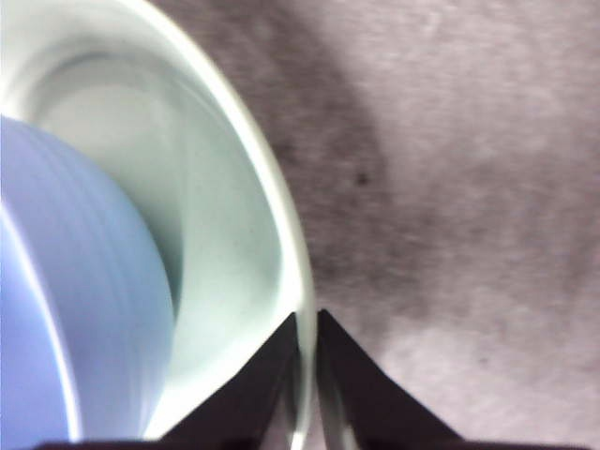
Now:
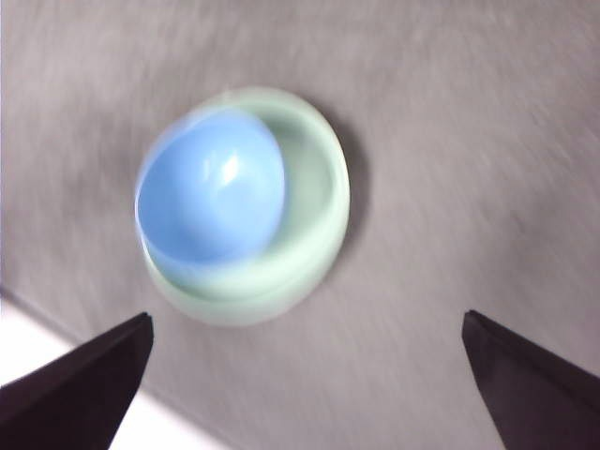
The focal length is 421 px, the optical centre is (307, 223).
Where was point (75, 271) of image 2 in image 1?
out of view
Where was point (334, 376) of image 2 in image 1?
out of view
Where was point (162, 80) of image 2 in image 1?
out of view
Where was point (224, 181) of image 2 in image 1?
out of view
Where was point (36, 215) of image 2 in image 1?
out of view
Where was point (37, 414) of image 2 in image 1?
on the gripper
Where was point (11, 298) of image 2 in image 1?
out of view
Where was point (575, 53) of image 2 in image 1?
out of view
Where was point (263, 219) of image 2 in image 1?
out of view
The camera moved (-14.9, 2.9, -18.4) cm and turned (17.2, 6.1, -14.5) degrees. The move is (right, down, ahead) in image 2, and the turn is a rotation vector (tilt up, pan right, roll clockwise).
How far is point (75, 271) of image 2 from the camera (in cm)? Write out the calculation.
In image 1: out of view, so can't triangulate
Estimated depth ≈ 43.5 cm
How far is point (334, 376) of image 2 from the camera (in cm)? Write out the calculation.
In image 1: out of view, so can't triangulate
Estimated depth ≈ 32.5 cm
